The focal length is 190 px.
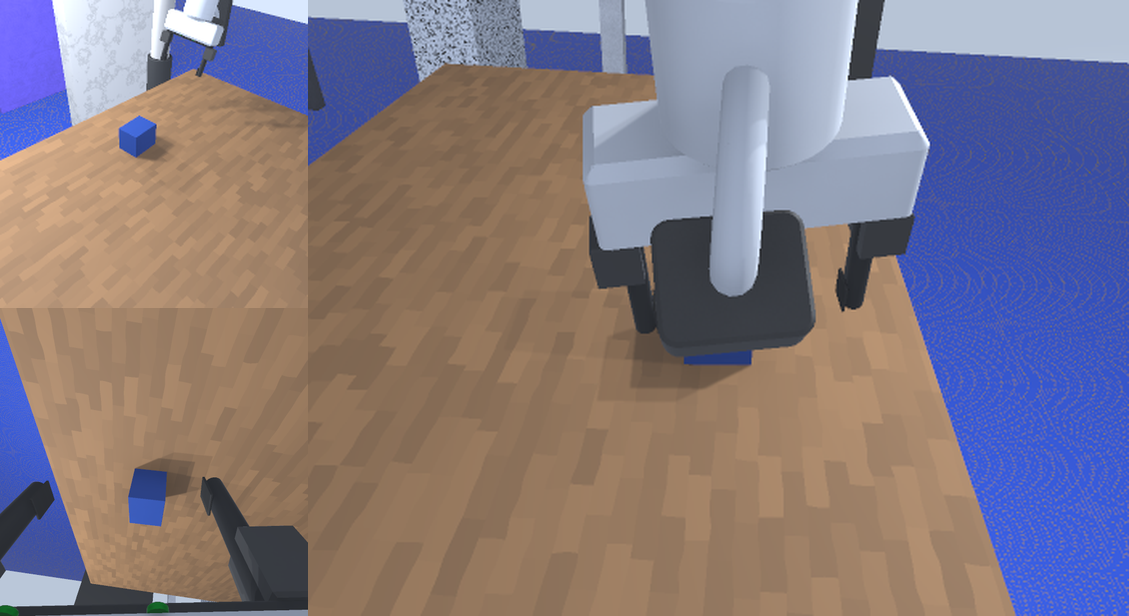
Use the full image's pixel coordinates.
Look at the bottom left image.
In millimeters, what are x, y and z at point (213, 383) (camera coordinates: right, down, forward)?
(65, -85, 204)

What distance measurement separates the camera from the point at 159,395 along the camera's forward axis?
0.22 meters

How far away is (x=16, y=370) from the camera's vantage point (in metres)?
1.08

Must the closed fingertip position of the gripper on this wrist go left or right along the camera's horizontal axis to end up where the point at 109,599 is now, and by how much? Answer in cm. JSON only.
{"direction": "left", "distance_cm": 26.6}

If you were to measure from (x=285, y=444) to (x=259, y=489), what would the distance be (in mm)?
92

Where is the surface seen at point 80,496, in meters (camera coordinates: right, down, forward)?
(-0.145, 0.068, 0.370)

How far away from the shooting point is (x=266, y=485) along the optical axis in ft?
0.99

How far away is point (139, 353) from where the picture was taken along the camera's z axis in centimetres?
19.1

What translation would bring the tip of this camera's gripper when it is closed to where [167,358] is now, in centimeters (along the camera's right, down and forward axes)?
(3.0, -12.1, 7.7)

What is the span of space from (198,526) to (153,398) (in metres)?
0.30

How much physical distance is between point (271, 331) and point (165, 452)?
17.1cm

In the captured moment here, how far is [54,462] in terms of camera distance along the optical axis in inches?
12.27

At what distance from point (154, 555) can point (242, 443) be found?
0.42 meters

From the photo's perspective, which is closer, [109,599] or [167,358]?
[167,358]

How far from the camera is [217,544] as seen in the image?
453 millimetres

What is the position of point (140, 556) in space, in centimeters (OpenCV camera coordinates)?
(-4.1, 27.5, 54.8)

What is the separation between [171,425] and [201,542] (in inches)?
13.16

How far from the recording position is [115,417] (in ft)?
0.80

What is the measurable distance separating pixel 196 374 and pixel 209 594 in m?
0.84

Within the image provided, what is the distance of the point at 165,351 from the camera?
187mm

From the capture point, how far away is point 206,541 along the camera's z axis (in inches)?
17.67
